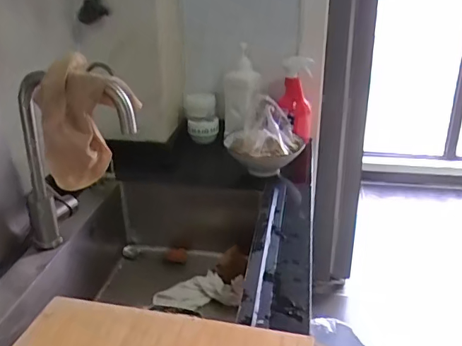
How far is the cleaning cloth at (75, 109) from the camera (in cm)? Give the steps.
Opposite edges: (123, 80), (56, 184)
Real span ≈ 19.1 cm
Span in the image = √((123 - 56)² + (184 - 80)²) = 124 px
Focal length ≈ 480 px
Distance = focal length × real span / span in the image = 480 × 19.1 / 124 = 73.9 cm
